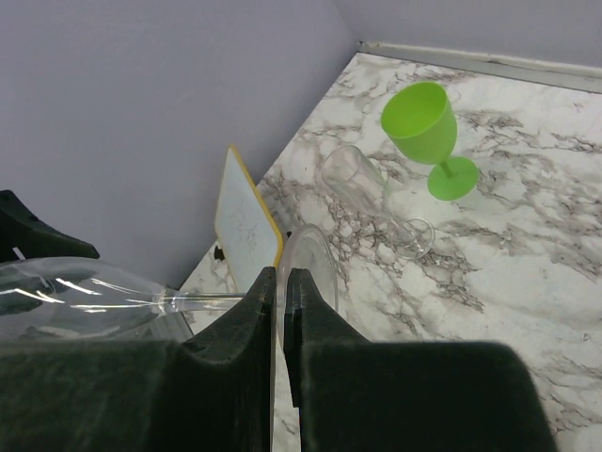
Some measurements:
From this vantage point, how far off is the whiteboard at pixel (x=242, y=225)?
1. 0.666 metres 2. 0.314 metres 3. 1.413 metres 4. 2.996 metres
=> 1. 0.666 metres
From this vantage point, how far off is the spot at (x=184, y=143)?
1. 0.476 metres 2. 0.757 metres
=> 2. 0.757 metres
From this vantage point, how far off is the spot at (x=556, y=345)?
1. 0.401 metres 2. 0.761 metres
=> 1. 0.401 metres
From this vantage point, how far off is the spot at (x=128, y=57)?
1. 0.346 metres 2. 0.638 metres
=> 2. 0.638 metres
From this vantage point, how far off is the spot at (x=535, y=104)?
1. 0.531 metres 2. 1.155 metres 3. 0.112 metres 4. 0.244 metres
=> 1. 0.531 metres
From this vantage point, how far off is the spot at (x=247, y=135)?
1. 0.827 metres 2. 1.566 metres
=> 1. 0.827 metres
